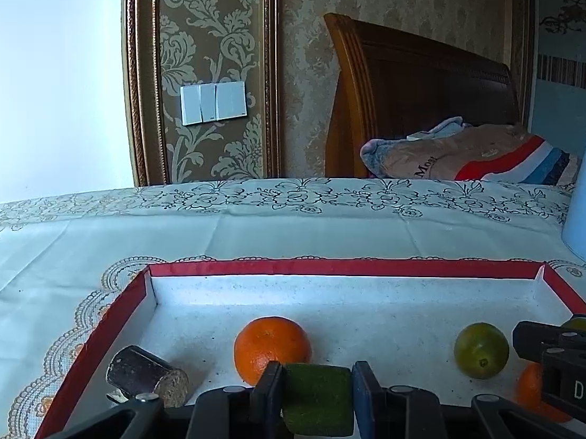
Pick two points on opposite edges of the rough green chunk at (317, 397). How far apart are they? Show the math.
True span ≈ 2.6 cm
Edges: (317, 364), (317, 436)
Apparent span = 436 − 364 = 72 px
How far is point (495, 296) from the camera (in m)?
0.291
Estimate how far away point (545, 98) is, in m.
2.822
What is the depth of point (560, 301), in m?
0.260
